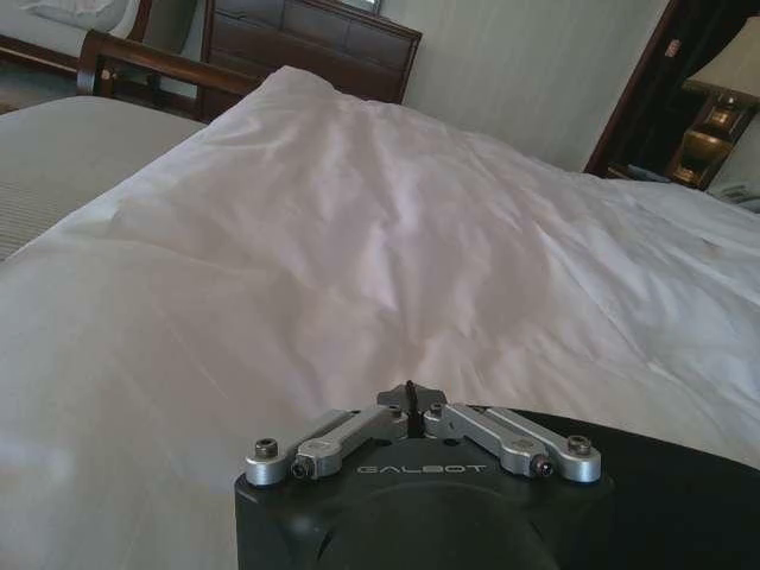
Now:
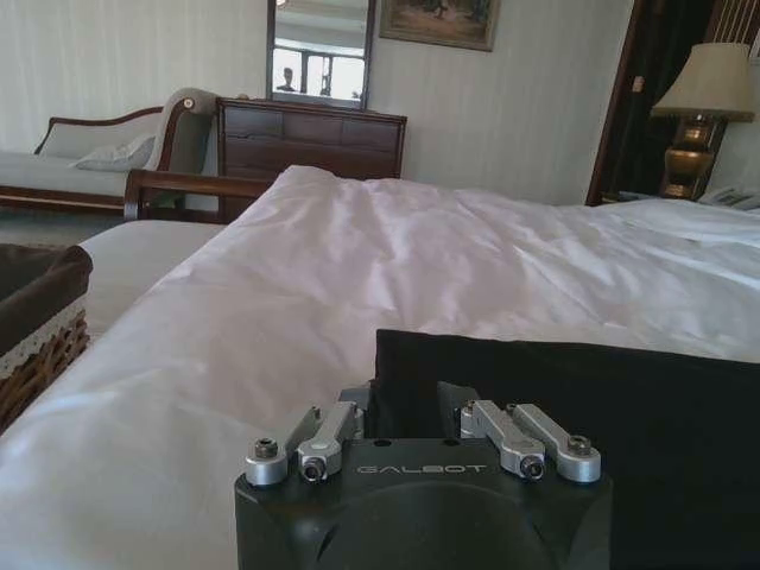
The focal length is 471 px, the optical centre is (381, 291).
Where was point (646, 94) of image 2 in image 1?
[676, 62]
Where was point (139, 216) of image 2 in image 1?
[95, 91]
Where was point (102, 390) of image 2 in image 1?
out of view
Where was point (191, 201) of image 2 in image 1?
[166, 82]
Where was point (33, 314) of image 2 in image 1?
out of view
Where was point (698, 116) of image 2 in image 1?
[730, 99]
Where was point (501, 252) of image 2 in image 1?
[522, 232]
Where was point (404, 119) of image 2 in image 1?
[418, 35]
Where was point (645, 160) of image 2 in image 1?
[656, 135]
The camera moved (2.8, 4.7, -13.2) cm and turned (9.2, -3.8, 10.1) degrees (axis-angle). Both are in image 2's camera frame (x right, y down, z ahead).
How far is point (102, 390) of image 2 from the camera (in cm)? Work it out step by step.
Match in image 1: out of view, so can't triangulate
Depth by eye ≈ 23.6 cm
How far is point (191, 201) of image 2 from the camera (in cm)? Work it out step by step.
Match in image 1: (166, 82)
Lens distortion: small
With the camera's turn undone = (166, 82) rotated by (-9.2, 3.8, -10.1) degrees = (188, 206)
Shift in y = 206 - 201 = 5 px, too small to triangulate
Depth by eye ≈ 337.2 cm
